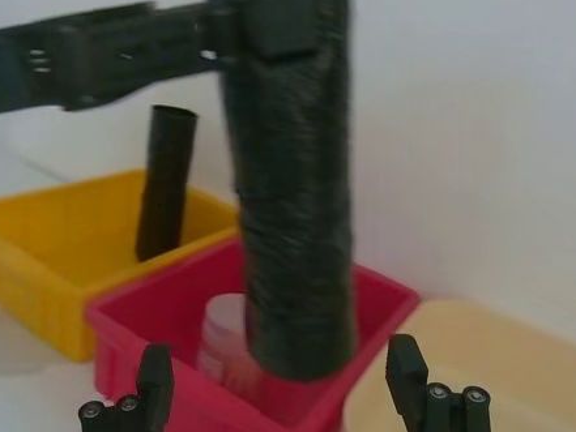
What is the distance between the camera and the point at [114, 343], in inches? A rough figure will do. Reply in plain English.
Answer:
The depth is 13 in.
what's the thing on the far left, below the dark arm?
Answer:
it's a yellow plastic bin.
please estimate depth for the spot near [286, 192]
Give it in inches. A rough figure will do. Reply in plain English.
Answer:
About 7 in.
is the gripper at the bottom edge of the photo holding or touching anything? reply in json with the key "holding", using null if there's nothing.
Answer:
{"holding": null}
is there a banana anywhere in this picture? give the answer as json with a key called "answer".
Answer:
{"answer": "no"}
In this image, which is closer: the point at [7, 316] or the point at [361, 204]? Reply in plain English.
Answer:
the point at [7, 316]
